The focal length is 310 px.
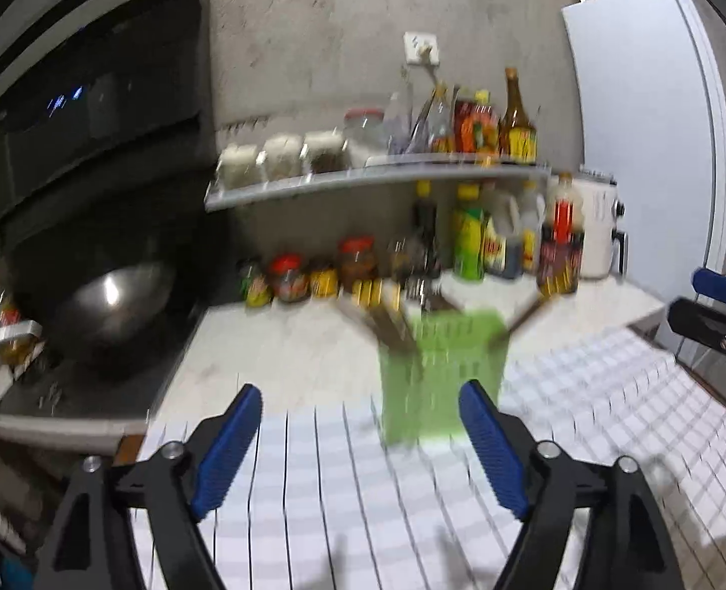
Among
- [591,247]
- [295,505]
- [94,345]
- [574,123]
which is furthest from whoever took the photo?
[574,123]

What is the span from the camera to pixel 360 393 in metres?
0.433

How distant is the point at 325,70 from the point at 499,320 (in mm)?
658

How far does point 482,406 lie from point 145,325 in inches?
24.55

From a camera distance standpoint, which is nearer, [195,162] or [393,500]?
[393,500]

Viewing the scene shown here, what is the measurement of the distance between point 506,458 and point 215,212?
736 millimetres

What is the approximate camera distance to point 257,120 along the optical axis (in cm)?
60.3

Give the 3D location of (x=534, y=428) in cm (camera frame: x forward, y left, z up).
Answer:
(31.0, -21.0, -16.0)

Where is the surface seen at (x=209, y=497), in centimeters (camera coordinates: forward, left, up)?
(6.1, 4.1, -5.3)

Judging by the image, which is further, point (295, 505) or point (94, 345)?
point (94, 345)

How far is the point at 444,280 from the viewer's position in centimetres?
77.8

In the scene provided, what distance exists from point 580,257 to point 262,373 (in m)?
0.728

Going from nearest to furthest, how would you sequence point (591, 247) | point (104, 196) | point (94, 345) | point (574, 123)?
point (94, 345)
point (104, 196)
point (591, 247)
point (574, 123)

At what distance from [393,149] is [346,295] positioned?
1.174 ft

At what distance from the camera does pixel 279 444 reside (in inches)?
13.65

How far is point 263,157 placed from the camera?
56.4 centimetres

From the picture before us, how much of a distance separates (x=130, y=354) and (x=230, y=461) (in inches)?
23.94

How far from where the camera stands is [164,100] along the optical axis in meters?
0.480

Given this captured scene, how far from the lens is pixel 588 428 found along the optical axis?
293 mm

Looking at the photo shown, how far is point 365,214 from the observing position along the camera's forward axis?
73.5 centimetres

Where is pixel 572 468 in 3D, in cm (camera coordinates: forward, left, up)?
(5.9, -5.6, -4.5)

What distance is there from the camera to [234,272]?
72.3cm

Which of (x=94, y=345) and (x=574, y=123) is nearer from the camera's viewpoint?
(x=94, y=345)
